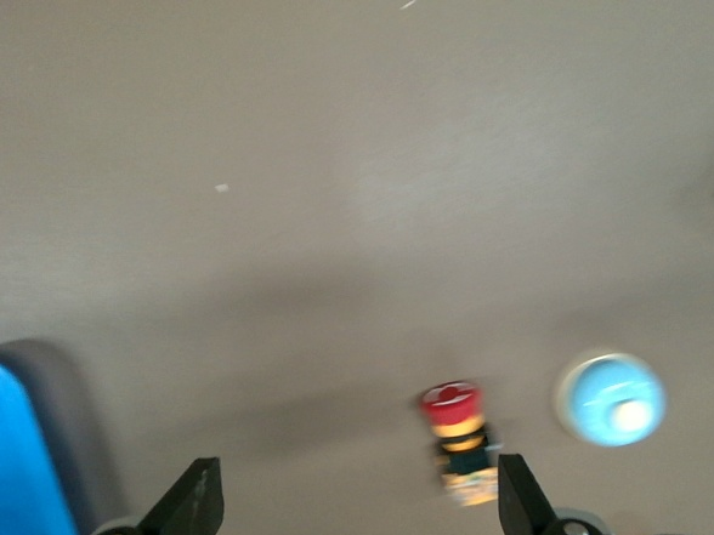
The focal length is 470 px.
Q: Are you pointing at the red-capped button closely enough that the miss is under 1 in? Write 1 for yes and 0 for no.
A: 0
